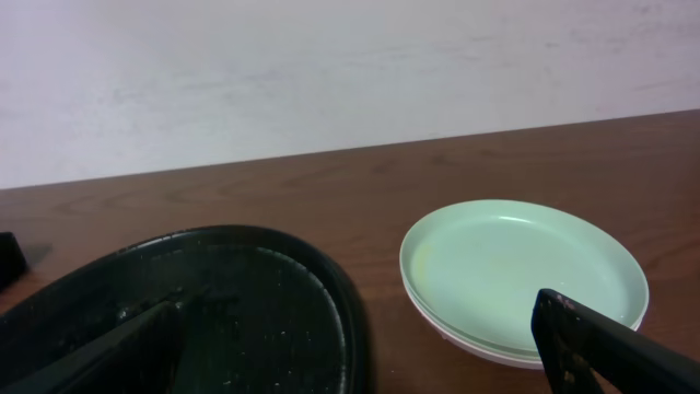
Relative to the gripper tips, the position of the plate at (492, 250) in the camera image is higher.
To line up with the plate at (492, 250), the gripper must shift right.
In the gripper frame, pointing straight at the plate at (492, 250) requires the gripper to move down.
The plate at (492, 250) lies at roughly 13.5 inches from the camera.
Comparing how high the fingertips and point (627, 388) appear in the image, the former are higher.
